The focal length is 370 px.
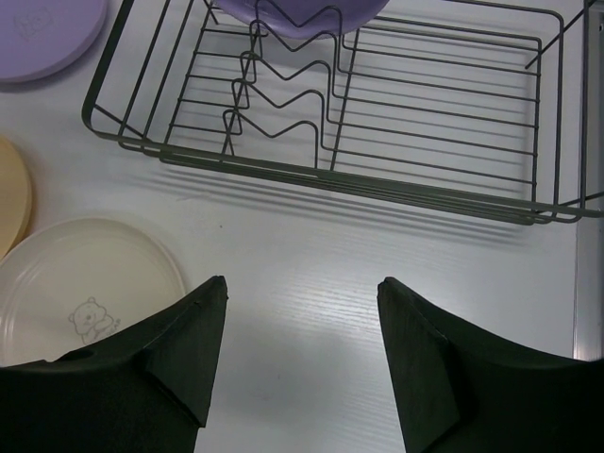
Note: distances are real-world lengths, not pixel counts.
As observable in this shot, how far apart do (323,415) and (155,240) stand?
0.22 metres

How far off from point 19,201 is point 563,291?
1.749 feet

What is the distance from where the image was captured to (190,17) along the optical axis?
0.44 m

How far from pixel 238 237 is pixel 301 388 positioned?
6.00 inches

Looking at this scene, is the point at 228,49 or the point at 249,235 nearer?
the point at 249,235

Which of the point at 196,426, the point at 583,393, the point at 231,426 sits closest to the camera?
the point at 583,393

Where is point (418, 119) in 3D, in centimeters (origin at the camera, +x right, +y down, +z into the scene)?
(11.4, -11.6, 38.5)

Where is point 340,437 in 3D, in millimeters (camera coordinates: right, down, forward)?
(27, 177, 317)

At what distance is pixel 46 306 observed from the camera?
354 mm

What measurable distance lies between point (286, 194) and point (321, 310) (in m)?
0.12

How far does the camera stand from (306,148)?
1.261 ft

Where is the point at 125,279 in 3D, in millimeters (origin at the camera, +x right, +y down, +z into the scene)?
(-176, 47, 355)

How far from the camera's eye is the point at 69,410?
0.169 feet

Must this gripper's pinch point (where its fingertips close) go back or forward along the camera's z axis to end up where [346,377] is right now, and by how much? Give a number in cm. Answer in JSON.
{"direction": "forward", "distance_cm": 18.0}

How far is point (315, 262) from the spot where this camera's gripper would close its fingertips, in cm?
20.9

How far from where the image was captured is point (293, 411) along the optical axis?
0.32 metres

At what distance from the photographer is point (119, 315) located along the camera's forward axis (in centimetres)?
34.8

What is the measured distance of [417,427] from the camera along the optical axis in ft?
0.33

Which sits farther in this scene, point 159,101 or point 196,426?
point 159,101

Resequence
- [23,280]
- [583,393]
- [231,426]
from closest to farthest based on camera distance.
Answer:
[583,393], [231,426], [23,280]

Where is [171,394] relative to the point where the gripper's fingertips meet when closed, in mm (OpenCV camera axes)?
(-30, 17, -62)

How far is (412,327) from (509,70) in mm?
398

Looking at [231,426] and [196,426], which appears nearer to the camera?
[196,426]

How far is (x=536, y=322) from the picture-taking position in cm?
33.4

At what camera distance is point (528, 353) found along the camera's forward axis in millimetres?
74

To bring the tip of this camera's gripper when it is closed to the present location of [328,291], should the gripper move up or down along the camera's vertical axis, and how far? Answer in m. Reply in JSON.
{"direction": "down", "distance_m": 0.035}

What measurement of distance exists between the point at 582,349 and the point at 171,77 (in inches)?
19.43
